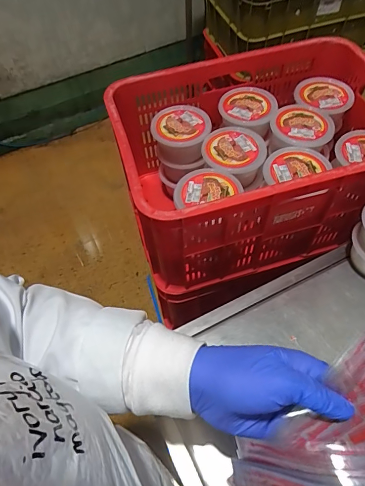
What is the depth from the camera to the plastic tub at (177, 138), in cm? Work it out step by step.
Edges: (150, 130), (211, 130)
Actual size parallel to the image plane: about 12.5 cm
Size in the image = 211 - 150 = 61 px
Focal length: about 360 px
Depth = focal length * actual size / size in the image = 360 * 12.5 / 61 = 73.8 cm
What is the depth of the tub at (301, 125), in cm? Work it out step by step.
Edges: (269, 128), (335, 128)
Actual size parallel to the image plane: about 12.9 cm
Size in the image = 335 - 269 = 66 px
Depth = focal length * actual size / size in the image = 360 * 12.9 / 66 = 70.4 cm
